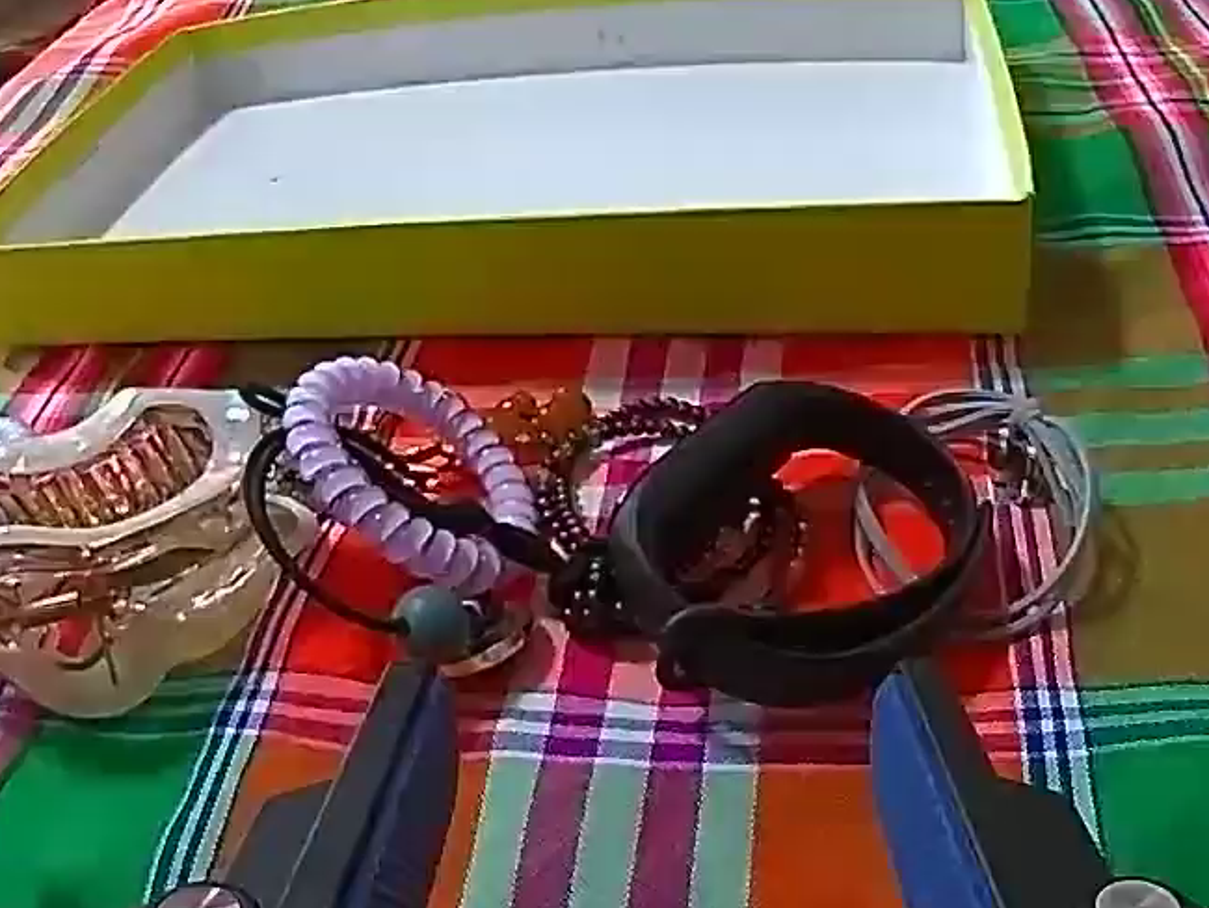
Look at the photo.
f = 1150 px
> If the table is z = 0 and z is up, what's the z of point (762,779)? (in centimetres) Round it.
0 centimetres
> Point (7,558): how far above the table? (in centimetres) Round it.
3 centimetres
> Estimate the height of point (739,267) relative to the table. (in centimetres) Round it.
2 centimetres
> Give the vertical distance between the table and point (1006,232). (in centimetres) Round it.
3 centimetres
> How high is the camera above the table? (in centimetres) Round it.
16 centimetres
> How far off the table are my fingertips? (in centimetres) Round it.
5 centimetres
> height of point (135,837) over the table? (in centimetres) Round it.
0 centimetres
